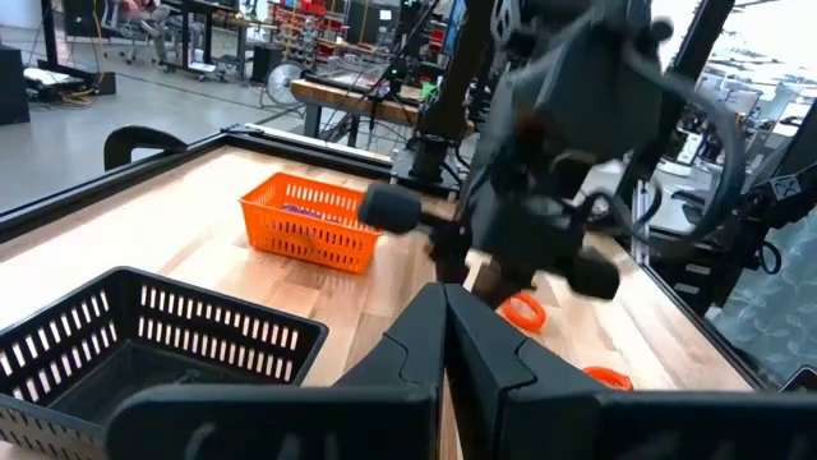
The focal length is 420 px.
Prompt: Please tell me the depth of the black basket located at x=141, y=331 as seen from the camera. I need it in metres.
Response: 0.292m

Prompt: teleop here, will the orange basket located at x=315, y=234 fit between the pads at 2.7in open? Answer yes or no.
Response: no

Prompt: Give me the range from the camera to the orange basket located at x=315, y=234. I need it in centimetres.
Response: 42.7cm

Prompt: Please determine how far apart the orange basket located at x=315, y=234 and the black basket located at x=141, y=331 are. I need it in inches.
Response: 7.0in

